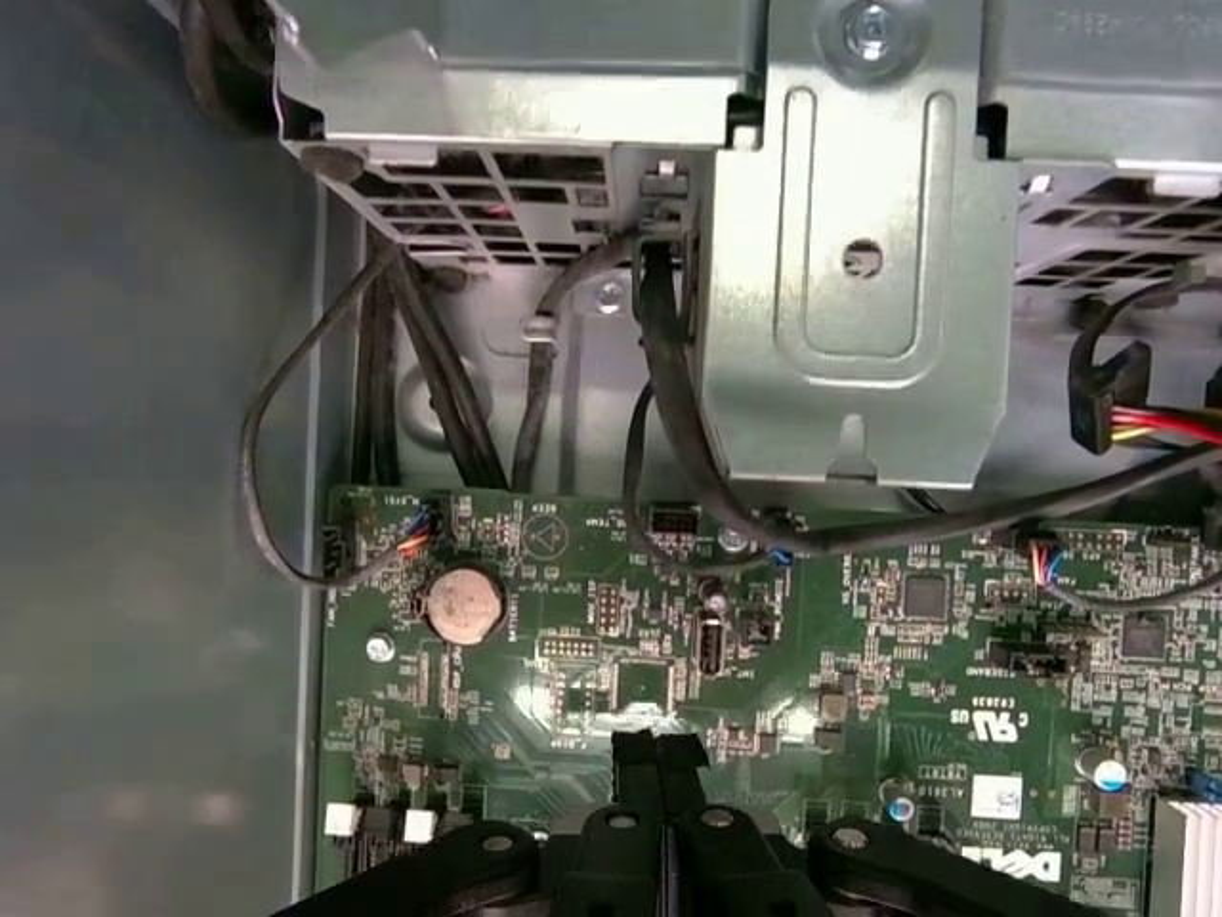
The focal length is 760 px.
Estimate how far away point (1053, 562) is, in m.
0.18
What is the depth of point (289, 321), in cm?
18.4
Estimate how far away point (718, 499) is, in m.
0.14
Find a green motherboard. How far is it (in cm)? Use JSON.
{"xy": [854, 682], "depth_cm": 20.1}
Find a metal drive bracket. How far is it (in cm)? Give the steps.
Position in the image: (854, 266)
Edge pixels: (707, 233), (1012, 245)
Apparent size = √((1012 − 707)² + (245 − 233)²) = 305 px
Real size ≈ 4.8 cm
Distance = focal length × real size ÷ apparent size = 760 × 4.8 ÷ 305 = 12.0 cm
